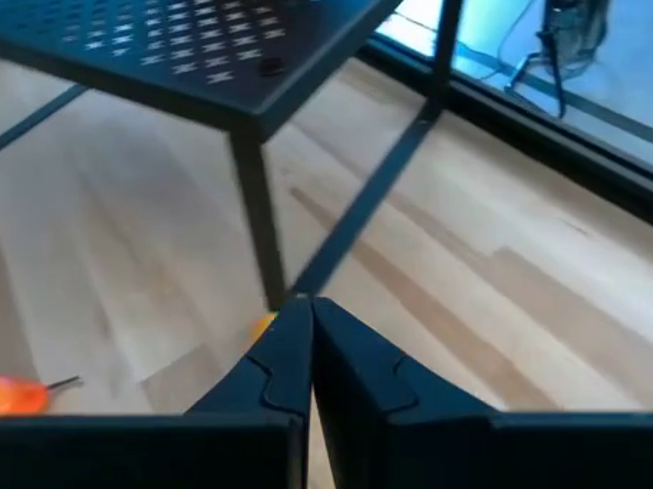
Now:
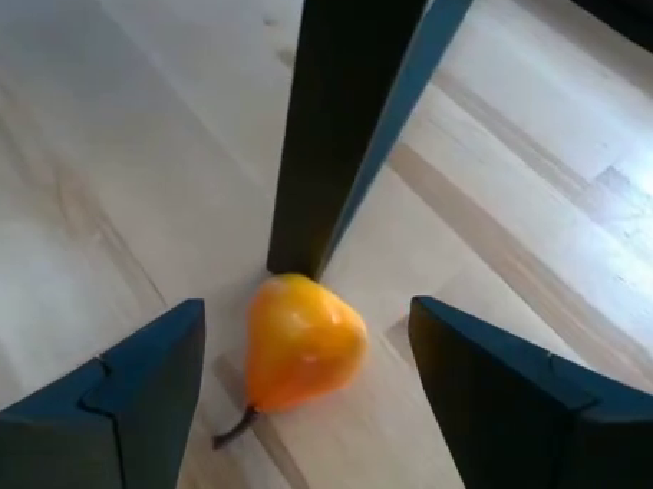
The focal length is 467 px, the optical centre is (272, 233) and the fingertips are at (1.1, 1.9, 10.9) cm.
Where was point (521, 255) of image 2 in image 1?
[432, 305]
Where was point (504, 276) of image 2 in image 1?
[419, 317]
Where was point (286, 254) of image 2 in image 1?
[269, 300]
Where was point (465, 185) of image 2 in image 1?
[400, 264]
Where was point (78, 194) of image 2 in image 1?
[168, 278]
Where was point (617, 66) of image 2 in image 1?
[521, 179]
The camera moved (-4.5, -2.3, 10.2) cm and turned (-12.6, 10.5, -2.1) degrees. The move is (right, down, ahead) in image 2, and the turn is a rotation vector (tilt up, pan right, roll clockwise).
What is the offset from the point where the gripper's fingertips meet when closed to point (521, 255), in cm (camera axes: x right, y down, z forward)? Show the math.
Same point in image 1: (432, 305)
Lens distortion: small
Without the rotation = (432, 305) rotated by (12.6, -10.5, 2.1) degrees = (339, 205)
Parallax in x = 339 - 521 = -182 px
Pixels from centre = 339 - 272 = 67 px
Depth = (focal length * move right - pixels from centre * move ahead) / parallax = (467 * (-4.5) - 67 * 10.2) / (-182) = (-2101.5 - 683.4) / (-182) = -2784.9 / (-182) = 15.3 cm
Right of the camera = (x - centre x) * depth / focal length = (521 - 272) * 15.3 / 467 = 8.2 cm
Down from the camera = (y - centre y) * depth / focal length = (255 - 233) * 15.3 / 467 = 0.7 cm
From the fingertips = (right, down, depth) - fingertips = (8.2, 0.7, 15.3) - (1.1, 1.9, 10.9) = (7.1, -1.2, 4.4) cm
Between the fingers? no
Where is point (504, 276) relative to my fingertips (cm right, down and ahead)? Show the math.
Same point in image 1: (419, 317)
Lens distortion: small
Without the rotation = (419, 317) rotated by (12.6, -10.5, 2.1) degrees = (326, 215)
Parallax in x = 326 - 504 = -178 px
Pixels from centre = 326 - 272 = 54 px
Depth = (focal length * move right - pixels from centre * move ahead) / parallax = (467 * (-4.5) - 54 * 10.2) / (-178) = (-2101.5 - 550.8) / (-178) = -2652.3 / (-178) = 14.9 cm
Right of the camera = (x - centre x) * depth / focal length = (504 - 272) * 14.9 / 467 = 7.4 cm
Down from the camera = (y - centre y) * depth / focal length = (276 - 233) * 14.9 / 467 = 1.4 cm
From the fingertips = (right, down, depth) - fingertips = (7.4, 1.4, 14.9) - (1.1, 1.9, 10.9) = (6.3, -0.5, 4.0) cm
Between the fingers? no
